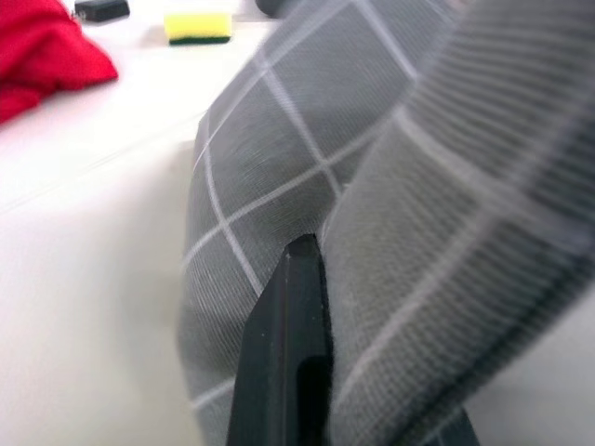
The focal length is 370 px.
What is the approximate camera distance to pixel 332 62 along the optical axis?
0.096 m

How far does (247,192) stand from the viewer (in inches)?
3.92

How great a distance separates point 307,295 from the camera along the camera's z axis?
0.215ft

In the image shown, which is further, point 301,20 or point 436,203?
point 301,20

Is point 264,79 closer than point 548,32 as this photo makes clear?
No

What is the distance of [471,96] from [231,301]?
0.070 m

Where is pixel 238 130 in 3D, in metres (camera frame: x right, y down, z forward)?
(-0.017, -0.027, 0.107)

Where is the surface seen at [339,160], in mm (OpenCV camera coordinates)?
(11, -17, 94)

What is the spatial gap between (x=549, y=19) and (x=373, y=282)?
0.155 feet

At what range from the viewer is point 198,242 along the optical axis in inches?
4.16

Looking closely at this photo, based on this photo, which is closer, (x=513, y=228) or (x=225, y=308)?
(x=513, y=228)

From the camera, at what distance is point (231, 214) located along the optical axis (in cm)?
10.1

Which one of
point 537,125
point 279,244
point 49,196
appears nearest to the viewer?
point 537,125

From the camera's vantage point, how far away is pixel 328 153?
0.312 ft

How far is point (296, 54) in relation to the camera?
0.102 m

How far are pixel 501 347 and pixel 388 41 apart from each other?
7.4 cm

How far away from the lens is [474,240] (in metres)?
0.056

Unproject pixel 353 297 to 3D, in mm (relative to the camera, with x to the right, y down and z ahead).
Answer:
(9, 12, 61)

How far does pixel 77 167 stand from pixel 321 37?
195mm

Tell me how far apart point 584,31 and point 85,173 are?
0.814 feet

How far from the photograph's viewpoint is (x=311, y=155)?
0.314ft

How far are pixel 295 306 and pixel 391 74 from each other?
0.062m

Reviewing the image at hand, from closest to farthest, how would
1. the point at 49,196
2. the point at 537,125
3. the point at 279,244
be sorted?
the point at 537,125 → the point at 279,244 → the point at 49,196
